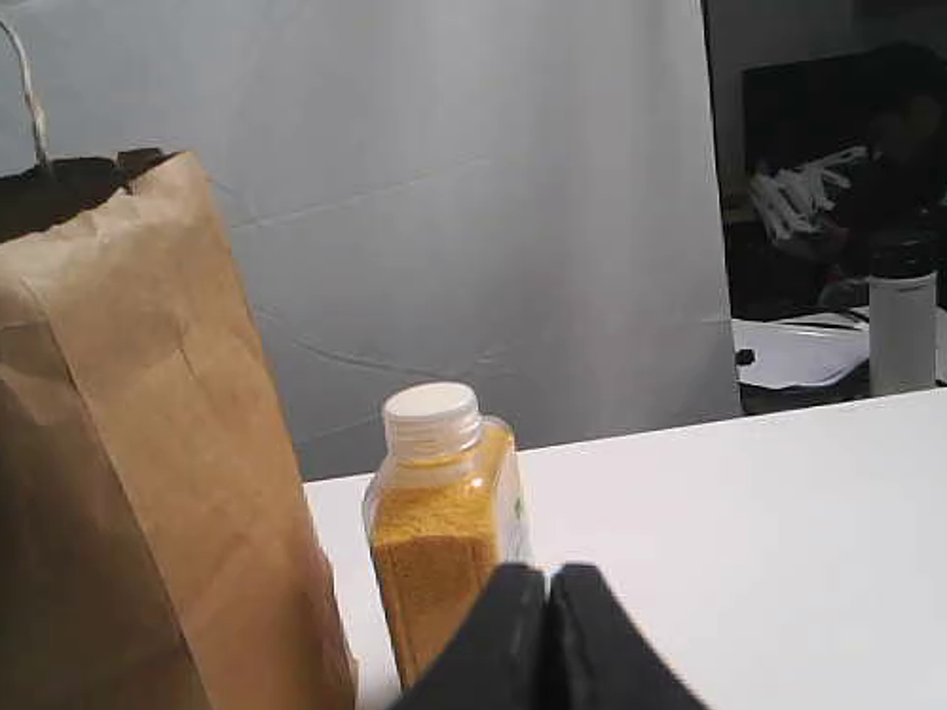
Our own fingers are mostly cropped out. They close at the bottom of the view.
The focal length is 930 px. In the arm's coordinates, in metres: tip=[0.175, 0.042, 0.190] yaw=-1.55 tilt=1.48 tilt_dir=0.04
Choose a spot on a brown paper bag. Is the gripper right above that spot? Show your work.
Brown paper bag: pixel (101, 494)
Spot straight below the gripper: below the picture
Gap right in the picture: about -0.137 m
Gap up in the picture: about 0.151 m
Picture right, in the arm's axes = (cos(yaw), sin(yaw)) = (cos(-1.55), sin(-1.55)) = (0.021, -1.000)
Picture up, in the arm's axes = (-sin(yaw), cos(yaw)) = (1.000, 0.021)
Move = gap right * picture right + gap up * picture up = -0.137 * (0.021, -1.000) + 0.151 * (1.000, 0.021) = (0.148, 0.140) m
New position = tip + move = (0.175, 0.042) + (0.148, 0.140) = (0.323, 0.182) m
Distance to move = sqrt(0.148^2 + 0.140^2) = 0.204 m
Lined up (within 0.02 m)? 0.204 >= 0.02, so no
